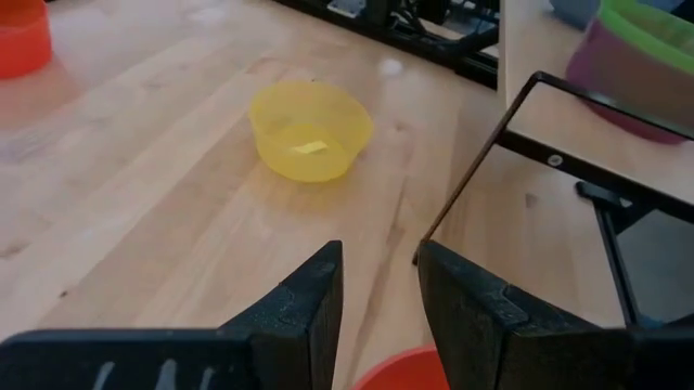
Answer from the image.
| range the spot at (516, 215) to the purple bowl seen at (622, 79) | 0.19 m |
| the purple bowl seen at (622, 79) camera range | 0.22 m |
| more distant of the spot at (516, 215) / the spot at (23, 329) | the spot at (516, 215) |
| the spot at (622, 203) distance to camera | 0.44 m |
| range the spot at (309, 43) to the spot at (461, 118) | 0.25 m |
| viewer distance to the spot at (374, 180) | 0.36 m |
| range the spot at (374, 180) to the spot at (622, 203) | 0.33 m |
